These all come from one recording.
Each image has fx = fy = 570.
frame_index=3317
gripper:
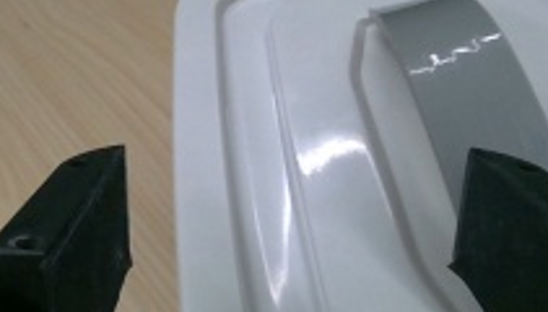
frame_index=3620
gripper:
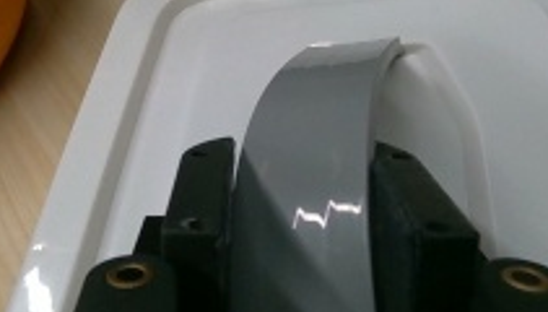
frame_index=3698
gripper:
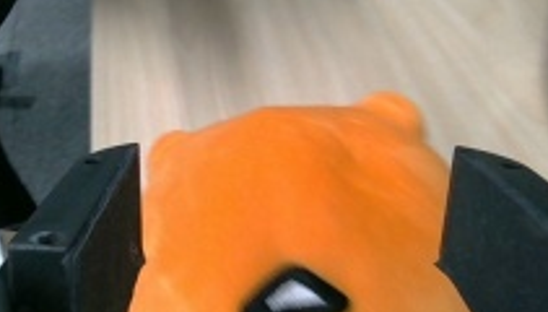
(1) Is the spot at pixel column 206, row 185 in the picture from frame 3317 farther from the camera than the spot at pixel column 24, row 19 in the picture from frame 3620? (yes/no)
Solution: no
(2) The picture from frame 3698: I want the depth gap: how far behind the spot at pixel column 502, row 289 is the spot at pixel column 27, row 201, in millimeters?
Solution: about 474 mm
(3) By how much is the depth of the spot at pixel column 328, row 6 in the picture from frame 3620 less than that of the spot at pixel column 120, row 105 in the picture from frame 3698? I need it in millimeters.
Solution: 164 mm
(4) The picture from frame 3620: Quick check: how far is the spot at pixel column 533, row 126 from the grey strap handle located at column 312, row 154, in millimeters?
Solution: about 79 mm
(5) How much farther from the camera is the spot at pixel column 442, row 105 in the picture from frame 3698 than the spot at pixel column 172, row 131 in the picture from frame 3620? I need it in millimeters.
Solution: 136 mm
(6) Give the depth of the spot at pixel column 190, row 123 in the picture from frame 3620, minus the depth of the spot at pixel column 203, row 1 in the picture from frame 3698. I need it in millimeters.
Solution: -228 mm
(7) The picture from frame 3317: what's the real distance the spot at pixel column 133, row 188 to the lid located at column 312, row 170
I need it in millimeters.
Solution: about 192 mm
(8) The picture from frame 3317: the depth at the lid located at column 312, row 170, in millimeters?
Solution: about 169 mm
